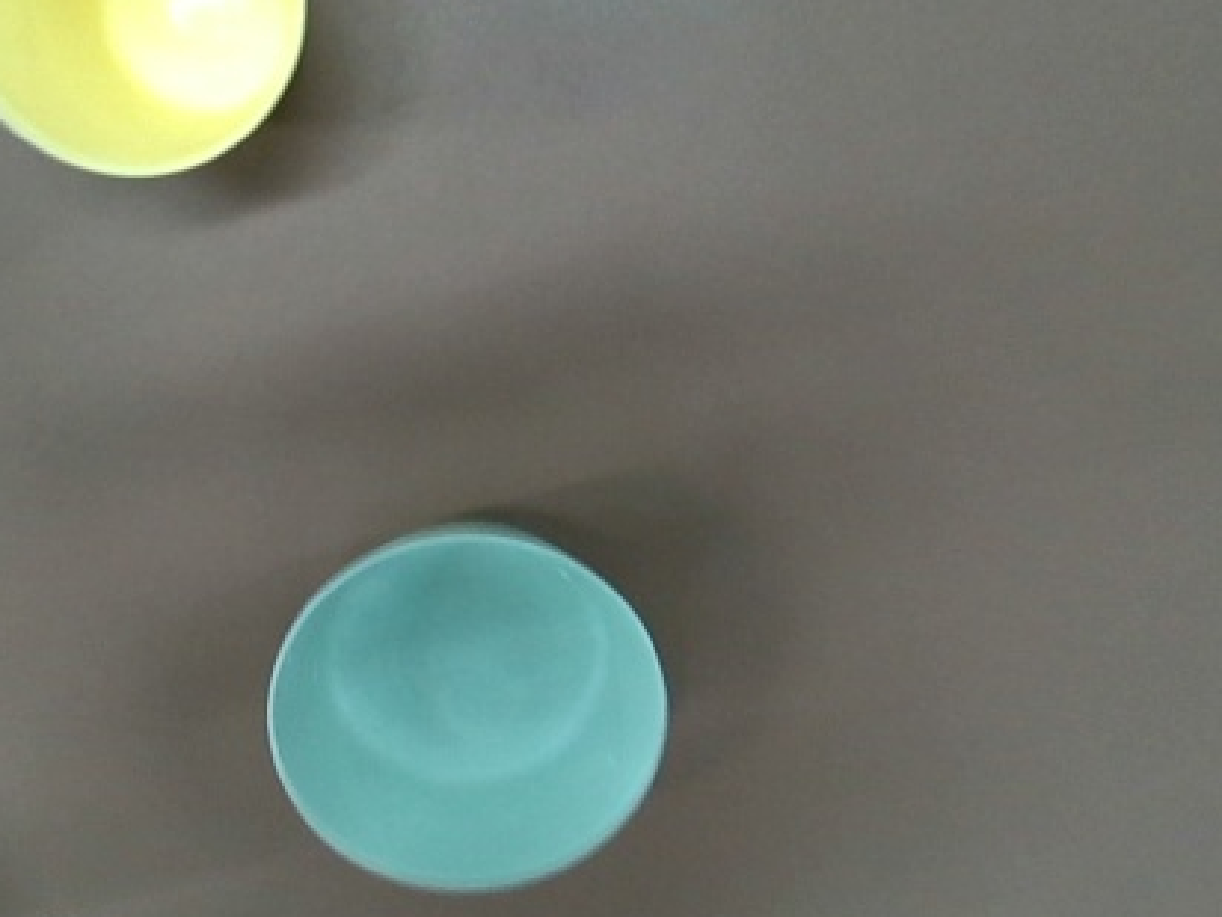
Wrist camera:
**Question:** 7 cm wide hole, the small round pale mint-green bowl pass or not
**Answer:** no

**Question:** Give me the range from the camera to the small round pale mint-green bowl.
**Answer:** ~38.3 cm

